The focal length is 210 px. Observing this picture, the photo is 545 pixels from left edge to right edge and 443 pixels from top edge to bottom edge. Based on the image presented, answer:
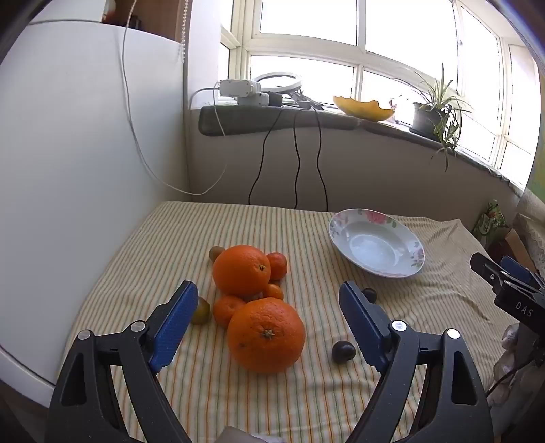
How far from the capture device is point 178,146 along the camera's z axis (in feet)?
1.604

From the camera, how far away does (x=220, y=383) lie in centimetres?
15.4

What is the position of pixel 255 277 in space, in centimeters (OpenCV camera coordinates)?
(-1.3, 5.4, 21.5)

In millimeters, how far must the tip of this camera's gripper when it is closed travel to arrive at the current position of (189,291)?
51

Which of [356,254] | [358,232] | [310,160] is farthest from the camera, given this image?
[310,160]

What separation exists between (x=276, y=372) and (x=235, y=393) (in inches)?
1.80

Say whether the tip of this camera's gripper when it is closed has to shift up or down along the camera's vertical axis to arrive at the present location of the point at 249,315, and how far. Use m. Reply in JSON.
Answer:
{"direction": "down", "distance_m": 0.040}

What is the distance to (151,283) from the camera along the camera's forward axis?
0.820 ft

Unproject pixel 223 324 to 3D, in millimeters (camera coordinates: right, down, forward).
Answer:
(-47, 103, 199)

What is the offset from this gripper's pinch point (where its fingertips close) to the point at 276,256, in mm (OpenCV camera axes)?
(11, 3, 137)

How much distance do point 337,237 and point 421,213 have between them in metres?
0.511

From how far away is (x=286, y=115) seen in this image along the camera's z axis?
1.513ft

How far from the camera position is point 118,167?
275mm

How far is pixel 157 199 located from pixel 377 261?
17.89 inches

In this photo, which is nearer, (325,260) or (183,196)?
(325,260)

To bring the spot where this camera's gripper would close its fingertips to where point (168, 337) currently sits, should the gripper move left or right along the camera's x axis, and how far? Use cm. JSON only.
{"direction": "left", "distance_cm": 4.1}

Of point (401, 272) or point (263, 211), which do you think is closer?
point (401, 272)

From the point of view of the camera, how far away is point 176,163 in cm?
49.1

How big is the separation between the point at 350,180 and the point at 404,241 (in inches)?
10.97

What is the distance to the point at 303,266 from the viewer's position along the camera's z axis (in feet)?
0.978

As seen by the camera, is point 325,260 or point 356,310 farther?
point 325,260

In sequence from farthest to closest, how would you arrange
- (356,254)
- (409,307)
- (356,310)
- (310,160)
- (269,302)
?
(310,160)
(356,254)
(409,307)
(269,302)
(356,310)

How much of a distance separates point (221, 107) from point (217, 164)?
15.5 cm

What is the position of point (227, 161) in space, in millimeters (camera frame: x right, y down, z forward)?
(-109, -175, 532)

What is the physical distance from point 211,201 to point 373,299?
0.510m

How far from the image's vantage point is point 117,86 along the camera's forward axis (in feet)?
0.696

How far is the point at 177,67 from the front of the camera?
37.0 centimetres
